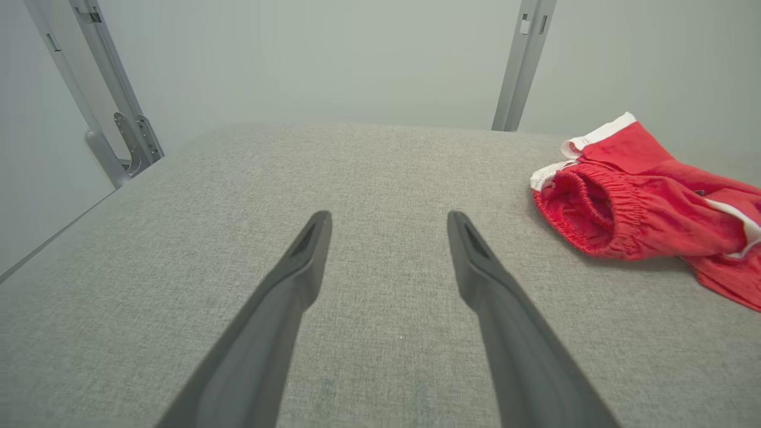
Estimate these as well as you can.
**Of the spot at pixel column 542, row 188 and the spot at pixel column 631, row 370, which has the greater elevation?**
the spot at pixel column 542, row 188

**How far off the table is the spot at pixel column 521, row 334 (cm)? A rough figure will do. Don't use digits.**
eleven centimetres

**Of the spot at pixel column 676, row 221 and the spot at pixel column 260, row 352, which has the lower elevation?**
the spot at pixel column 676, row 221

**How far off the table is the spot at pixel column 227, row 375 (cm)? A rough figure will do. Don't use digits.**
eleven centimetres

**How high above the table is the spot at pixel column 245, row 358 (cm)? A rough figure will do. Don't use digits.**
eleven centimetres

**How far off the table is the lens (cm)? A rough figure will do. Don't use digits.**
eighteen centimetres

